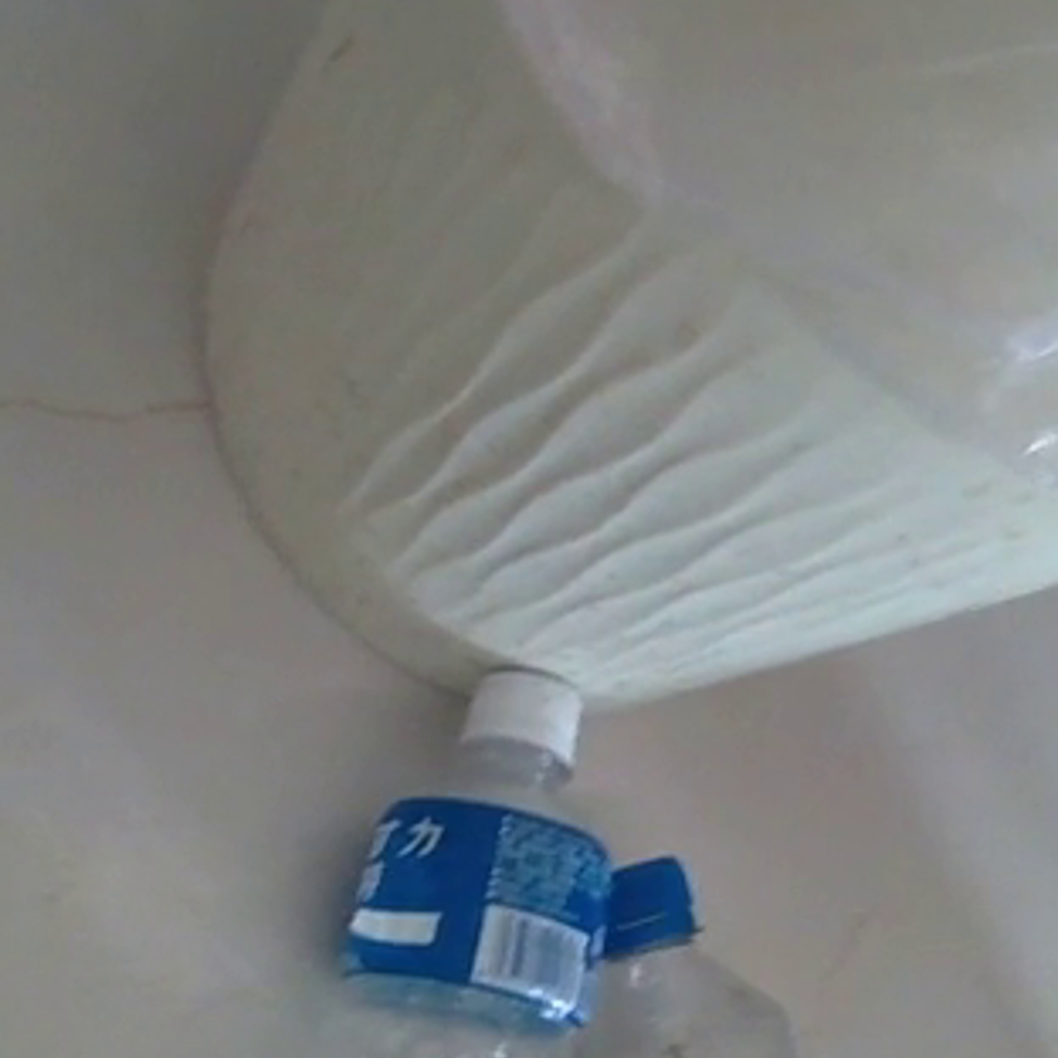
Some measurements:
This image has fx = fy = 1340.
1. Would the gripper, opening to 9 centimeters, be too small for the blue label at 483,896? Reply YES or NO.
NO.
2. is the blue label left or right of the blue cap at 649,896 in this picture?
Left.
